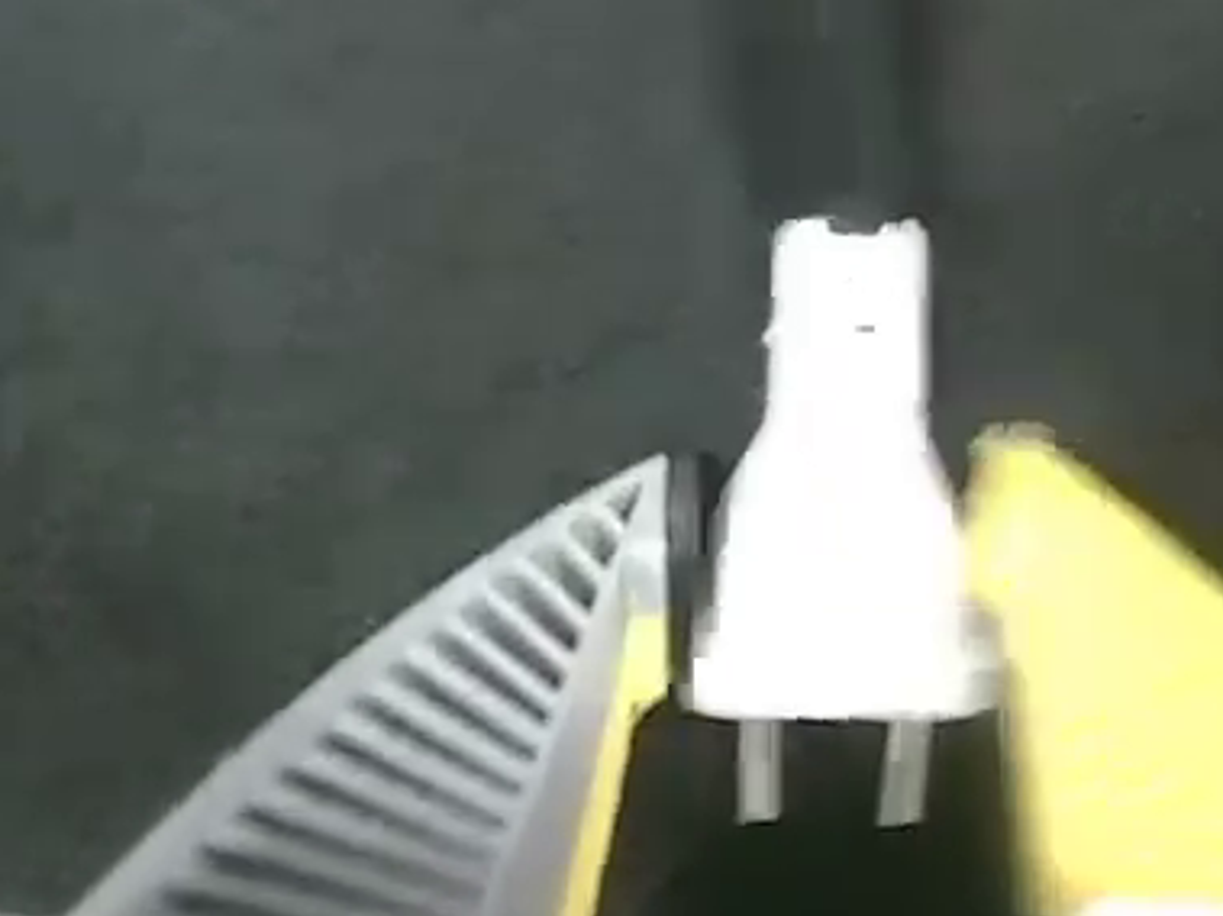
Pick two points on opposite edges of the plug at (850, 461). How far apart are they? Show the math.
Real size ≈ 3.8 cm
Opposite edges: (838, 721), (861, 232)
Size in pixels = √((861 - 838)² + (721 - 232)²) = 490 px
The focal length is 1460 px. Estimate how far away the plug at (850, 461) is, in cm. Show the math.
Depth = focal length · real size / size in pixels = 1460 · 3.8 / 490 = 11.3 cm
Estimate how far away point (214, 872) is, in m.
0.082
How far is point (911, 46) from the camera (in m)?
0.115
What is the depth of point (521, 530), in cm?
12.1
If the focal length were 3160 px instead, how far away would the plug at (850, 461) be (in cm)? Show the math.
Depth = focal length · real size / size in pixels = 3160 · 3.8 / 490 = 24.5 cm
